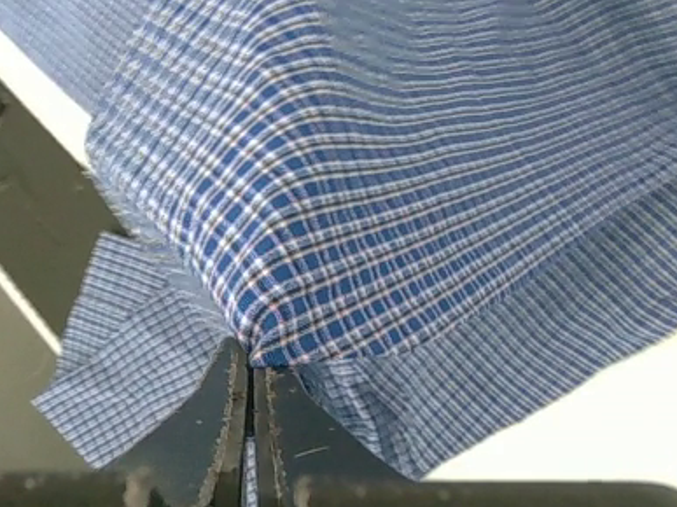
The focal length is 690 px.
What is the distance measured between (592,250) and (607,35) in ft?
0.378

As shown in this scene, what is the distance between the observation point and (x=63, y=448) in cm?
53.5

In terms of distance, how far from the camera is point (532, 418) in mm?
422

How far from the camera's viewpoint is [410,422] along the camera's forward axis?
434mm

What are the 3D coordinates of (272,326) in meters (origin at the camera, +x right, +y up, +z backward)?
(-0.014, -0.015, -0.141)

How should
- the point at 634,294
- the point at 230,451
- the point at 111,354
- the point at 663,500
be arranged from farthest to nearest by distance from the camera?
the point at 111,354
the point at 634,294
the point at 230,451
the point at 663,500

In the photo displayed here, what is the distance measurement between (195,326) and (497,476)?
22.2 cm

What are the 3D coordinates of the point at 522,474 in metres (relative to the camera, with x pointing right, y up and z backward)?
(0.108, -0.132, -0.424)

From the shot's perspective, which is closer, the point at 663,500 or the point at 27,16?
the point at 663,500

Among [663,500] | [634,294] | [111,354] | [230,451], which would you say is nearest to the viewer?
[663,500]

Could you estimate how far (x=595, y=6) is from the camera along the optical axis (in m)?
0.381

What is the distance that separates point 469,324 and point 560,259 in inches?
2.54

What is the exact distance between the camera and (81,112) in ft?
1.745

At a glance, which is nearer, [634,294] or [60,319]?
[634,294]

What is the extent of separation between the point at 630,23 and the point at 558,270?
13.6cm

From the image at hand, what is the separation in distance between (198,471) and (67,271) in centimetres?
50.2

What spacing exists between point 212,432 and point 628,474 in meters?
0.379

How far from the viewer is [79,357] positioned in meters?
0.513

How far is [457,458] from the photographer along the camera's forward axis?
43.4 cm

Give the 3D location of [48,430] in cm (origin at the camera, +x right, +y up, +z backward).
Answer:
(-24.0, -14.6, -54.1)

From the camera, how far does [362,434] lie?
43.4 cm

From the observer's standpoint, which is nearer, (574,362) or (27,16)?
(574,362)

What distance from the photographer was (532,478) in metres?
0.415
